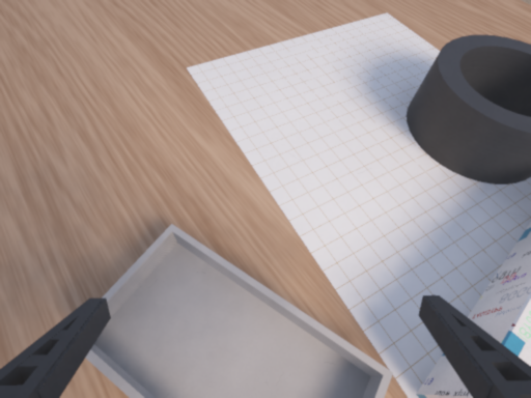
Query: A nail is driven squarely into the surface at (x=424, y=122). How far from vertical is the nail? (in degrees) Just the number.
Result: 90
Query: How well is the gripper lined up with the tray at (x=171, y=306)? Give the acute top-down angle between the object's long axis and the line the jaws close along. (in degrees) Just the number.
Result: 34
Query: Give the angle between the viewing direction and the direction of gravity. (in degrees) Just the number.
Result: 32
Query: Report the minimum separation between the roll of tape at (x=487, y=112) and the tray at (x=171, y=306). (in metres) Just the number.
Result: 0.151
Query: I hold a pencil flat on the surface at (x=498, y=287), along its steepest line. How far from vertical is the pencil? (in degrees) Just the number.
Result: 0
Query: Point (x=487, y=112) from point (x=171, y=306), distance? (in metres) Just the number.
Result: 0.214
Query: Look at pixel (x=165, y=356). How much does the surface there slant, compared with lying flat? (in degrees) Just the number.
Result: 0
